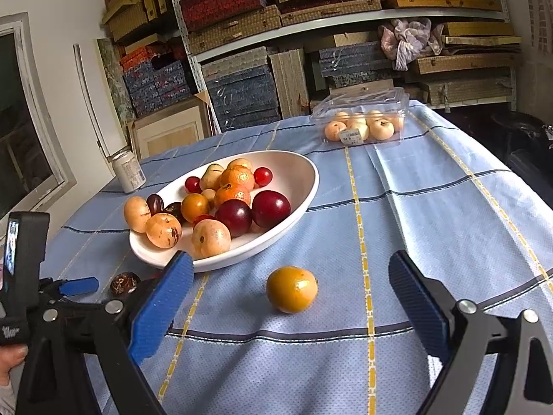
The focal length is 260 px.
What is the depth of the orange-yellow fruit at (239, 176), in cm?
35.8
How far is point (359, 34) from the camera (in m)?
1.20
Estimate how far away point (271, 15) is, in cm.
111.8
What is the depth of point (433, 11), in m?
0.95
